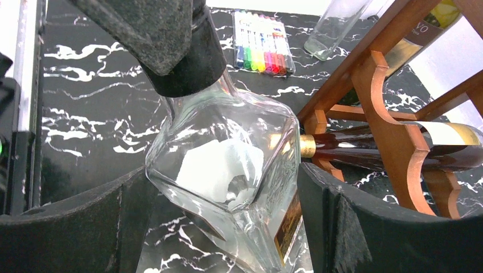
| forward reach from the gripper tips to the rack at <393, 131> | 0.067 m |
| side shift to align with the rack at <393, 131> | Right 0.149 m |
| the marker pack at <262, 42> left-right offset from the gripper axis | Right 0.048 m |
| remaining end effector advance to the marker pack at <262, 42> | 0.326 m |
